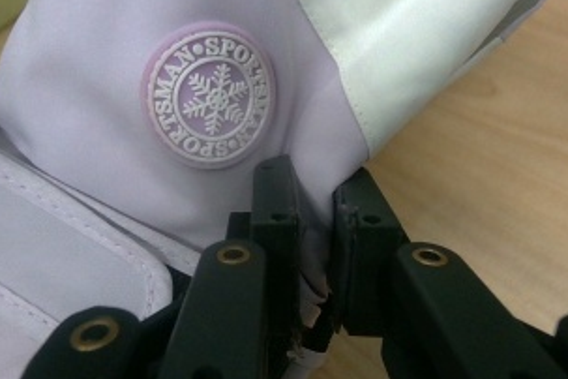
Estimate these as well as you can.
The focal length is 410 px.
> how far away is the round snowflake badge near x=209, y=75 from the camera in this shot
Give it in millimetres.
about 89 millimetres
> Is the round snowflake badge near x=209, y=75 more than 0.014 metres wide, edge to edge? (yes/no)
yes
